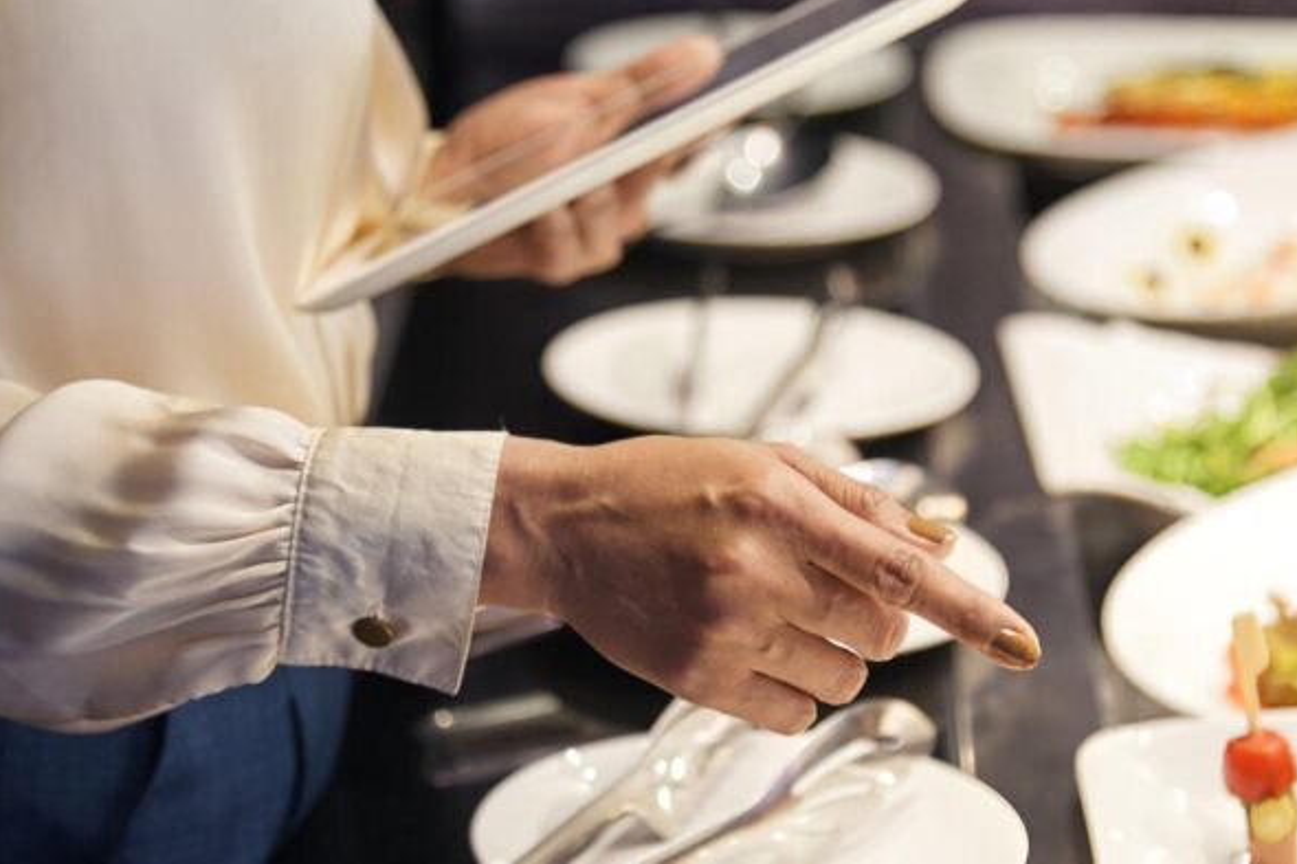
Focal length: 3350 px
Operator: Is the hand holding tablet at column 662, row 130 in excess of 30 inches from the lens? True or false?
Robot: true
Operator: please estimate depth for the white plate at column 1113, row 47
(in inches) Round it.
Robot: 82 inches
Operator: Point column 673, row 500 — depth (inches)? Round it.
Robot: 36 inches
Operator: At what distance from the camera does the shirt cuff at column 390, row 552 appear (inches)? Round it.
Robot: 37 inches
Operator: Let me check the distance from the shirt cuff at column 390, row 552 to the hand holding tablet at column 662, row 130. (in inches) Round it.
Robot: 7 inches
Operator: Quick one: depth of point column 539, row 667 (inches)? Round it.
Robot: 46 inches
